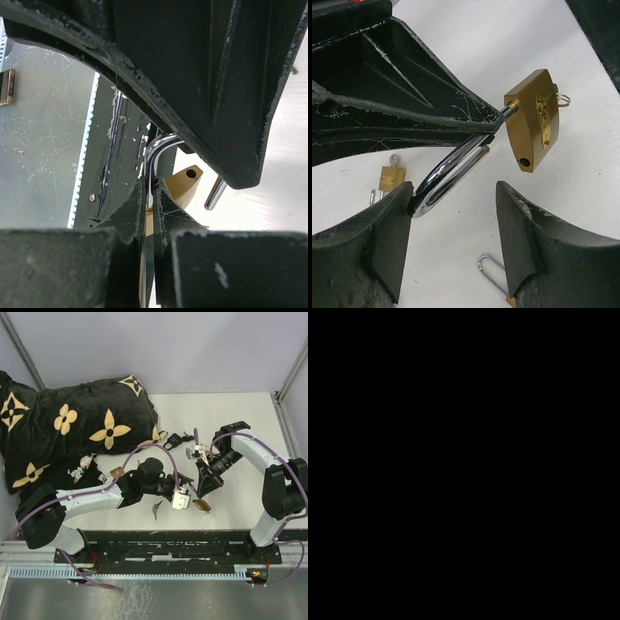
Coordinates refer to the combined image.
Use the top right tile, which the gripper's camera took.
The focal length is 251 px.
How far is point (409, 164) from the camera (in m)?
0.39
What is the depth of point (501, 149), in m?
0.30
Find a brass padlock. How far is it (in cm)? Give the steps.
Location: (535, 119)
Opposite edges: (528, 76), (537, 166)
Size in pixels = sqrt((537 - 528)^2 + (166 - 76)^2) = 90 px
Real size ≈ 5.9 cm
Depth = focal length * real size / size in pixels = 251 * 5.9 / 90 = 16.5 cm
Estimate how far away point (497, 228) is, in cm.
28.0
